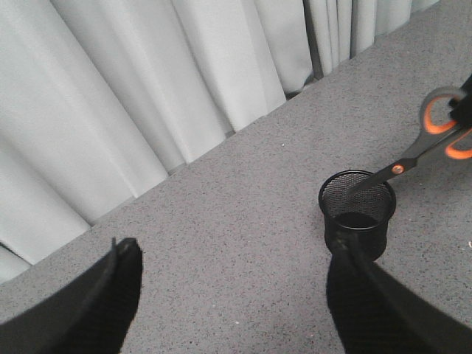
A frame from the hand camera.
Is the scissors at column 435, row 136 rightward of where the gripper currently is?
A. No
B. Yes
B.

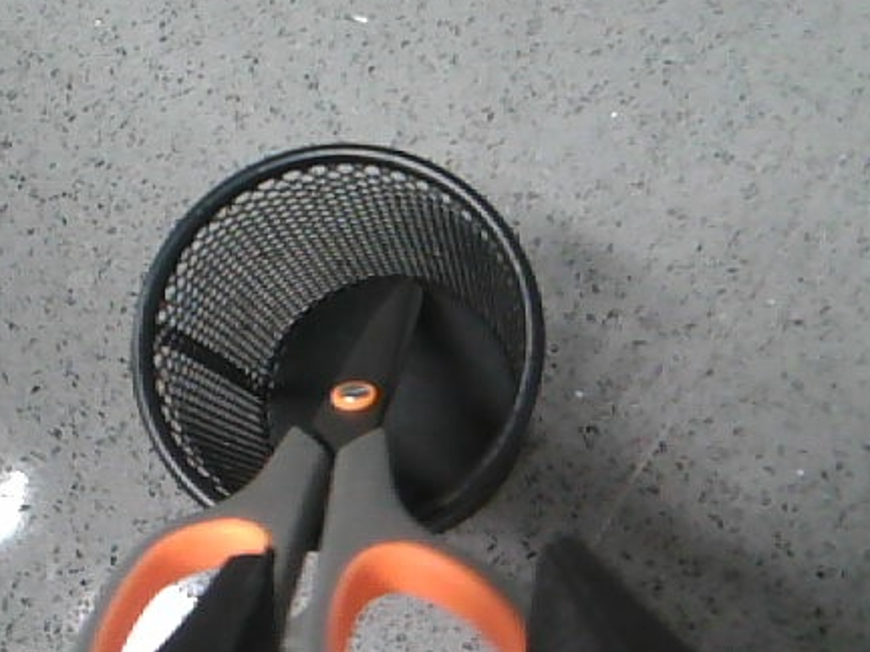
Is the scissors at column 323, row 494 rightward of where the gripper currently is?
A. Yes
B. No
B.

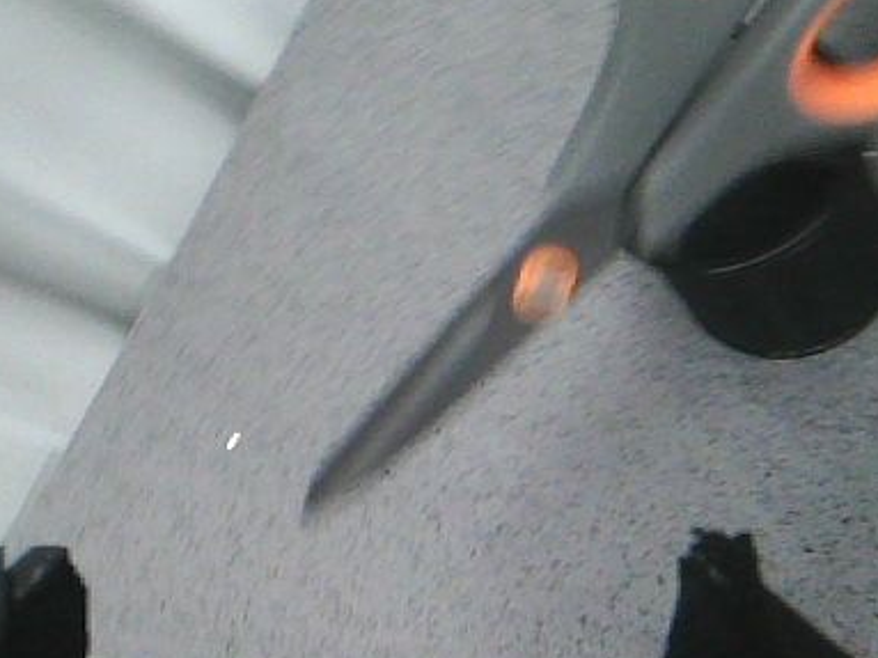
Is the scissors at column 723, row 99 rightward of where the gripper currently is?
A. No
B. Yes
B.

